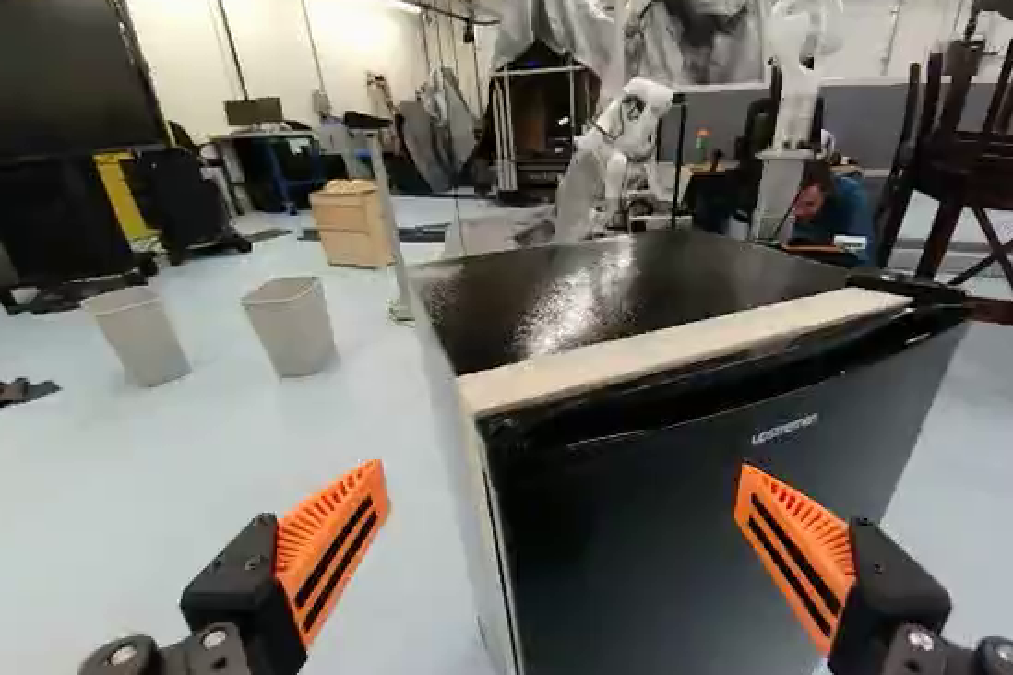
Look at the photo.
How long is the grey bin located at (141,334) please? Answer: Roughly 0.44 meters.
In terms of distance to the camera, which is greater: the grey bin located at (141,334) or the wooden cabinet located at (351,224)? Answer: The wooden cabinet.
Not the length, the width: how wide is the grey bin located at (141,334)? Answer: Approximately 0.25 meters.
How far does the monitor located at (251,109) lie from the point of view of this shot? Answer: It's about 5.17 meters away.
